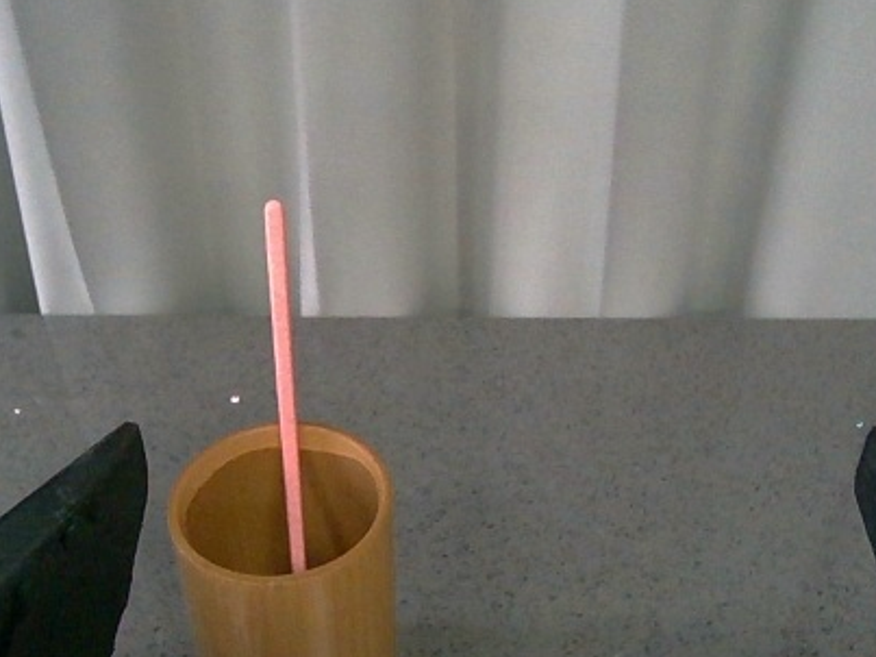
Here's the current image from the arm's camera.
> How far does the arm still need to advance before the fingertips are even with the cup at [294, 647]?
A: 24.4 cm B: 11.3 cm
B
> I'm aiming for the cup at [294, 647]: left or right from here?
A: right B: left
B
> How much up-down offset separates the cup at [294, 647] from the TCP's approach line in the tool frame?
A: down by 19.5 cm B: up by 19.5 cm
A
